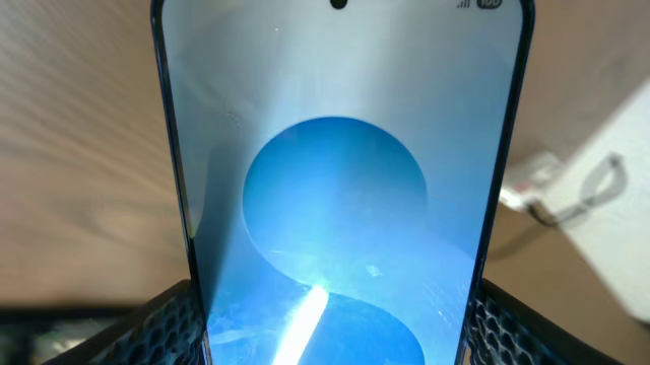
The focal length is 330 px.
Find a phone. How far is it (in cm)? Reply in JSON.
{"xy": [341, 99], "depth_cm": 7.1}
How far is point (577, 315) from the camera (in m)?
0.788
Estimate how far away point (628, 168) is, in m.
0.578
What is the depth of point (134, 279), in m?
0.351
